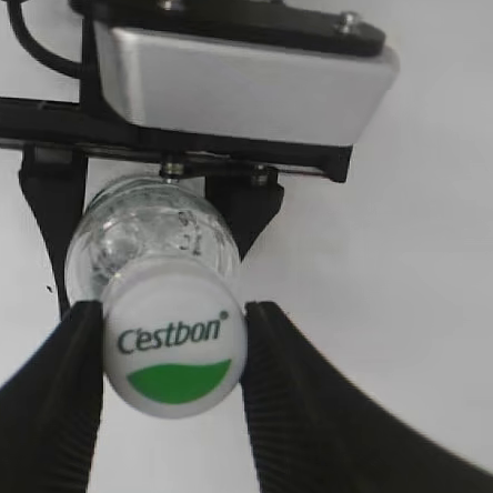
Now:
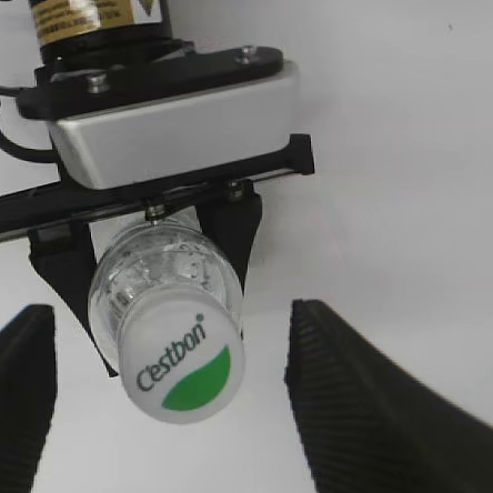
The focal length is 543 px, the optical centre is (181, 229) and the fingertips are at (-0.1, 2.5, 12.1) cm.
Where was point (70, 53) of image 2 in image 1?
out of view
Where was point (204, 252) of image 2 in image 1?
[207, 228]
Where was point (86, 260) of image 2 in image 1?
[77, 196]
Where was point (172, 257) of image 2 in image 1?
[165, 221]
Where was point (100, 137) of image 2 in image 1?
[157, 62]
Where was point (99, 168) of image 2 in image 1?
[145, 99]
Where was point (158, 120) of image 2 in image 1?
[228, 66]
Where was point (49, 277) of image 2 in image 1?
[33, 201]
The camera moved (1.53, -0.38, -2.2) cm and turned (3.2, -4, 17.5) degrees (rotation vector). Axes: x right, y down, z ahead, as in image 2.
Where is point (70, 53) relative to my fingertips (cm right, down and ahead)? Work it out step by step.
In image 1: out of view, so can't triangulate
Depth by eye: about 20.7 cm
Right of the camera = (x - centre x) * depth / focal length = (70 - 181) * 20.7 / 543 = -4.2 cm
Down from the camera = (y - centre y) * depth / focal length = (53 - 229) * 20.7 / 543 = -6.7 cm
Offset = (right, down, depth) - fingertips = (-4.2, -6.7, 20.7) - (-0.1, 2.5, 12.1) = (-4.1, -9.2, 8.6) cm
If I closed now, would that point be between the fingertips? no
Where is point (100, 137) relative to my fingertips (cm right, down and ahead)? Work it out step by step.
In image 1: (157, 62)
Lens distortion: small
With the camera's turn undone = (157, 62) rotated by (-3.2, 4, -17.5) degrees = (151, 104)
Disparity in x = 151 - 100 = 51 px
Pixels from centre = 151 - 181 = -30 px
Depth = (focal length * move right - pixels from centre * move ahead) / disparity = (543 * 1.53 - (-30) * (-2.2)) / 51 = (830.79 - 66) / 51 = 764.79 / 51 = 15.0 cm
Right of the camera = (x - centre x) * depth / focal length = (100 - 181) * 15.0 / 543 = -2.2 cm
Down from the camera = (y - centre y) * depth / focal length = (137 - 229) * 15.0 / 543 = -2.5 cm
Offset = (right, down, depth) - fingertips = (-2.2, -2.5, 15.0) - (-0.1, 2.5, 12.1) = (-2.1, -5.0, 2.9) cm
If I closed now, would that point be between the fingertips? no
